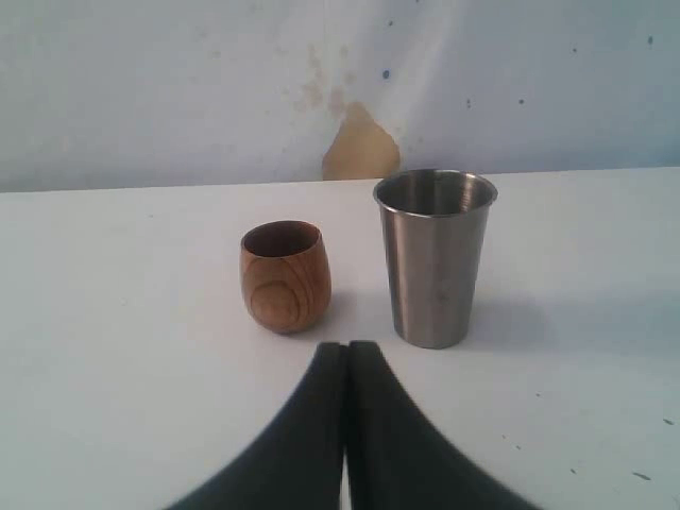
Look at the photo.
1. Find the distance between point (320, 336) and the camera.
Approximately 41.5 centimetres.
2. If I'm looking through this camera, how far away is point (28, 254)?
Maybe 55.9 centimetres.
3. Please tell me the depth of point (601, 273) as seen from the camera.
Point (601, 273) sits about 47.8 centimetres away.
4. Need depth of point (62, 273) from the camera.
About 52.0 centimetres from the camera.
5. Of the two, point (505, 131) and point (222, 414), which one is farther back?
Point (505, 131) is further away.
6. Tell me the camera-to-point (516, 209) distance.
60.9 centimetres or so.
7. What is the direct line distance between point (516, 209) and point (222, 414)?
It comes to 41.3 centimetres.
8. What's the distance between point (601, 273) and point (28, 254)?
~57.3 centimetres
